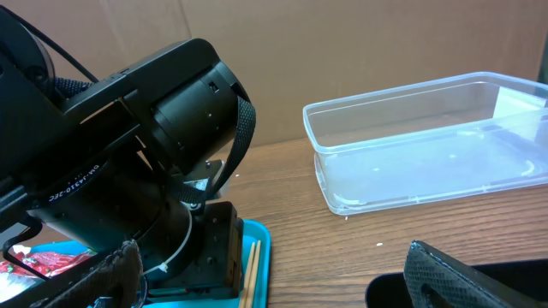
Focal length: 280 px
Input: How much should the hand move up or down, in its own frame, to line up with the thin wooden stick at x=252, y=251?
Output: Down: 181mm
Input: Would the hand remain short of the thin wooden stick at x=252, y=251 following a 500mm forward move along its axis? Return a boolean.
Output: False
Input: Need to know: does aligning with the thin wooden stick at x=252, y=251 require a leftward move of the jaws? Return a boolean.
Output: True
